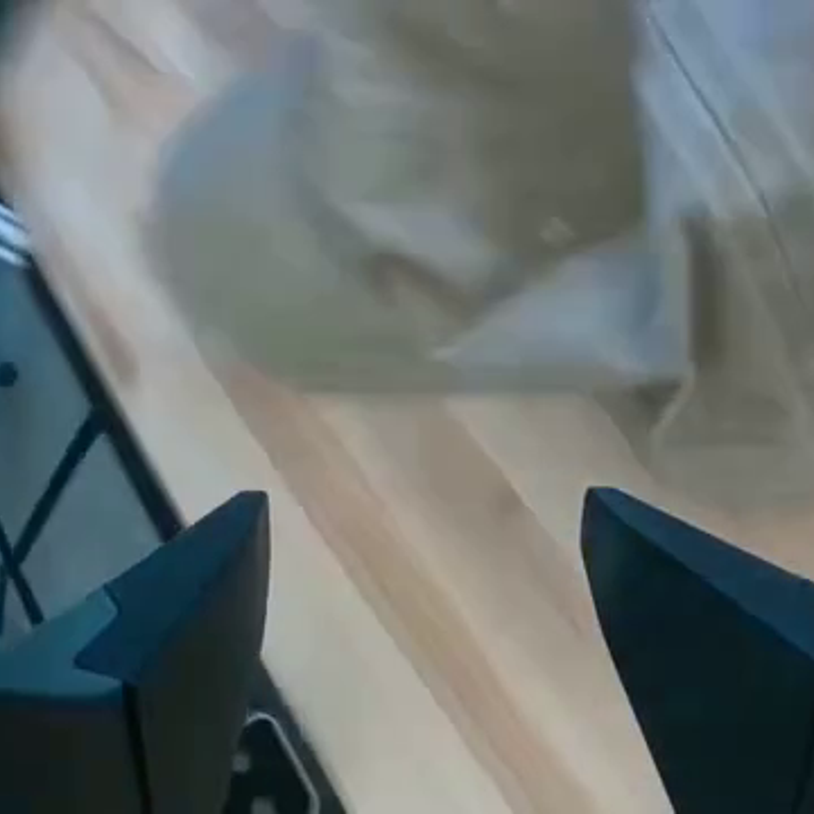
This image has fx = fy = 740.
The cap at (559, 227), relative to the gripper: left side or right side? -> right
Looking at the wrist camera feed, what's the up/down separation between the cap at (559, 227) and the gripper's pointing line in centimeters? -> up by 2.8 cm
